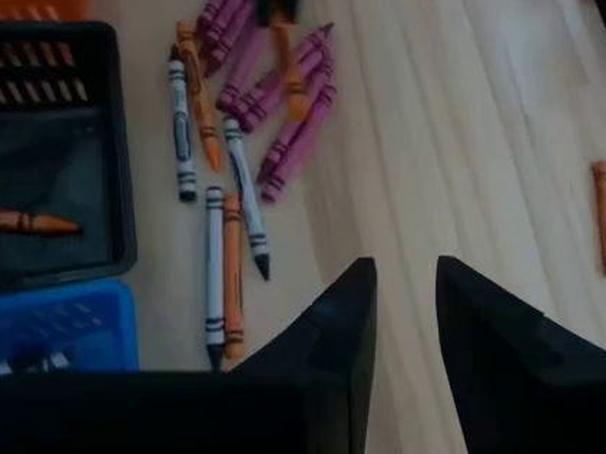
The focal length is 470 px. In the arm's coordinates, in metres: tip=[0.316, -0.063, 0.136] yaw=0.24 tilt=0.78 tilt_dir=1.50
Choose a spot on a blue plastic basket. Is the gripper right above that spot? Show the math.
Blue plastic basket: pixel (16, 332)
Spot straight below the gripper: (303, 333)
Error right in the image: about -0.118 m
Error up in the image: about -0.005 m
Image right, in the arm's axes = (cos(yaw), sin(yaw)) = (cos(0.24), sin(0.24)) = (0.971, 0.238)
Image up, in the arm's axes = (-sin(yaw), cos(yaw)) = (-0.238, 0.971)
Move = error right * image right + error up * image up = -0.118 * (0.971, 0.238) + (-0.005) * (-0.238, 0.971) = (-0.113, -0.033) m
New position = tip + move = (0.316, -0.063) + (-0.113, -0.033) = (0.203, -0.096) m
Distance to move = sqrt((-0.113)^2 + (-0.033)^2) = 0.118 m
Lined up (within 0.02 m)? 0.118 >= 0.02, so no
